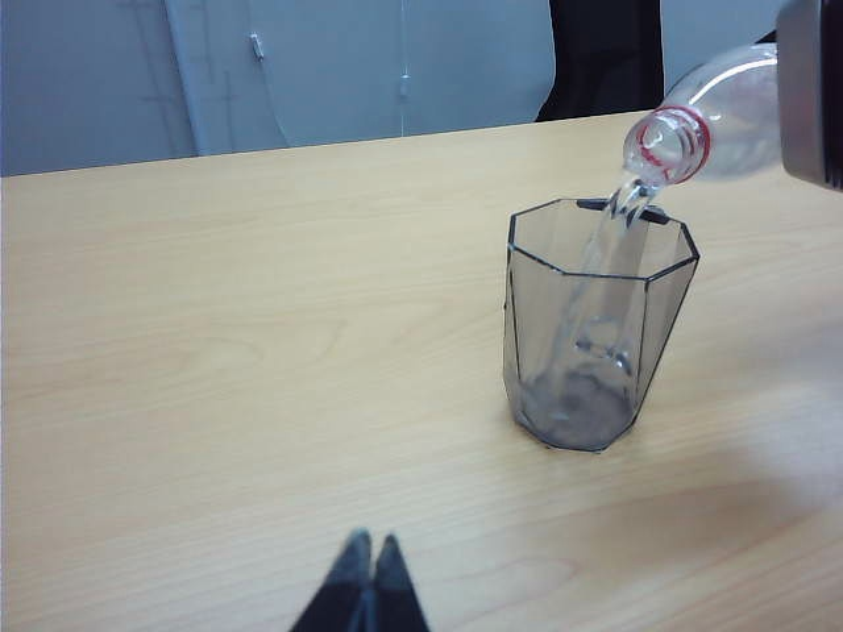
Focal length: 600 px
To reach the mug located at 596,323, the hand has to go right.
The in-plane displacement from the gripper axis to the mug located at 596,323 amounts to 0.07 metres to the right and 0.04 metres down.
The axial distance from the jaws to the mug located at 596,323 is 0.15 metres.
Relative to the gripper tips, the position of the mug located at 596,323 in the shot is higher.
